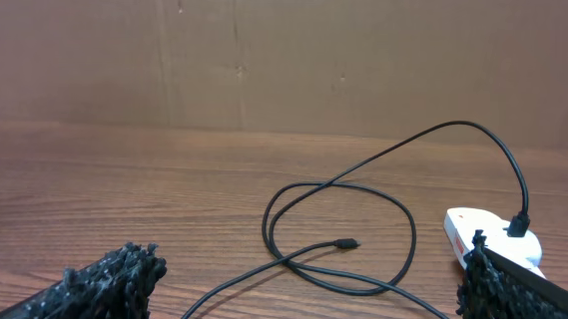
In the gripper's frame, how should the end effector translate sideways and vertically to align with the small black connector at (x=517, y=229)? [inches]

Right: 7.3 inches, then down: 4.7 inches

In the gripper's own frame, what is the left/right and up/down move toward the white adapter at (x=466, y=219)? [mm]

Right: 172 millimetres, then down: 156 millimetres

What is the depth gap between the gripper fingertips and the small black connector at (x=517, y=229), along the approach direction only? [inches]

Approximately 6.4 inches

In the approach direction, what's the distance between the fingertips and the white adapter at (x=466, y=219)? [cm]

Approximately 22.3 centimetres

